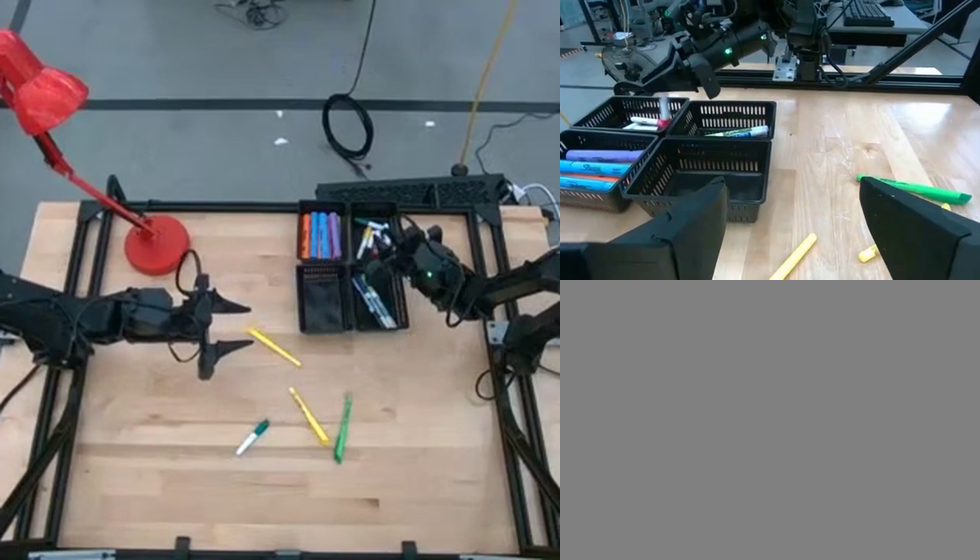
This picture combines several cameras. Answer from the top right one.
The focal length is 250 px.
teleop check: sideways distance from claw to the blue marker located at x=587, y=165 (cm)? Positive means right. -25.5
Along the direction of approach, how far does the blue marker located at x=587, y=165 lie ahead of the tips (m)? 0.206
